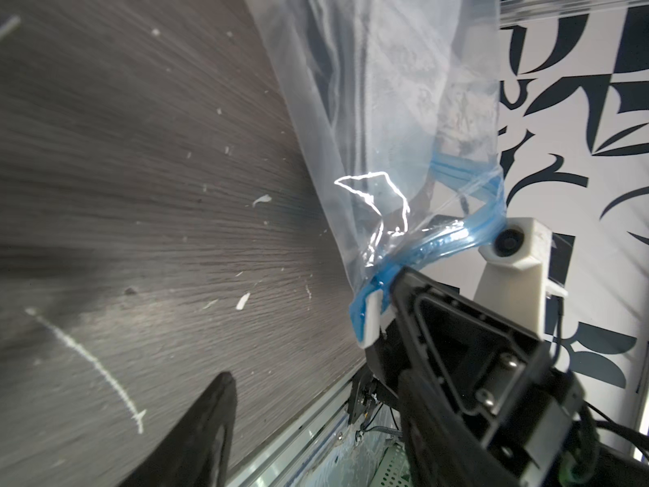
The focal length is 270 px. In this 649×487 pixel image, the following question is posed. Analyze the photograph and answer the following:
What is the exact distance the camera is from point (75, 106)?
0.270 feet

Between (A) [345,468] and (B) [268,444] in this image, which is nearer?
(B) [268,444]

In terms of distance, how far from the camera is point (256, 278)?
176mm

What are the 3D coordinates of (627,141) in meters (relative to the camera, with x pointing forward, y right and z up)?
(0.576, 0.616, 0.196)

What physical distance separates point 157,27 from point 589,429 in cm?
28.0

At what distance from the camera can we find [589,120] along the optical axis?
0.61 metres

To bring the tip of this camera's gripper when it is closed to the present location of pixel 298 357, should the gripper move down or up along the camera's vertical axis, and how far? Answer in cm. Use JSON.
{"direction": "down", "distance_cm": 4.8}

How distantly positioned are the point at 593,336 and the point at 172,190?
0.80 metres

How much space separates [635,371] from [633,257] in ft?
0.68

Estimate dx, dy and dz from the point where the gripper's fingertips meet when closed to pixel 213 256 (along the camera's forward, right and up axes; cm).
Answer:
(4.5, -5.5, 4.1)

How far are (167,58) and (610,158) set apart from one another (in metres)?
0.82

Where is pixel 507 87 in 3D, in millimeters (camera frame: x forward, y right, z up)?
(681, 449, 360)

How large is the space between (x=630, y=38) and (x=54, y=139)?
95.1cm

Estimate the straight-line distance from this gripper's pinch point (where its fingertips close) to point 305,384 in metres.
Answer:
0.19

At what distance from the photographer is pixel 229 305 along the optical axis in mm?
159

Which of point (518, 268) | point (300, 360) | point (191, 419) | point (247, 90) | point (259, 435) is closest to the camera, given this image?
point (191, 419)

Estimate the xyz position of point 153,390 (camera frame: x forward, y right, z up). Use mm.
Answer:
(126, -81, -64)

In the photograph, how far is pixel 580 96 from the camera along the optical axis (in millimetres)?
615

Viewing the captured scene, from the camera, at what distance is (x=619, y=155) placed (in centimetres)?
58.2

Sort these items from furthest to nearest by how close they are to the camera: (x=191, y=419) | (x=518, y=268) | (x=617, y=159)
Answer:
(x=617, y=159)
(x=518, y=268)
(x=191, y=419)

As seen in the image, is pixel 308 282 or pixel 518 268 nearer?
pixel 518 268

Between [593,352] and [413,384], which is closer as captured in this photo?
[413,384]

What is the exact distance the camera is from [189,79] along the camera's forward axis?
112mm

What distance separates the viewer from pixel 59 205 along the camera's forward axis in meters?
0.08

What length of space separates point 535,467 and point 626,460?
0.07 metres

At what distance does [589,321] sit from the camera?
59.2 centimetres

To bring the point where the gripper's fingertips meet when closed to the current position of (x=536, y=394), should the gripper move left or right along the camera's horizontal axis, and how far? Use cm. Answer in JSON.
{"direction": "right", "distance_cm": 10.5}
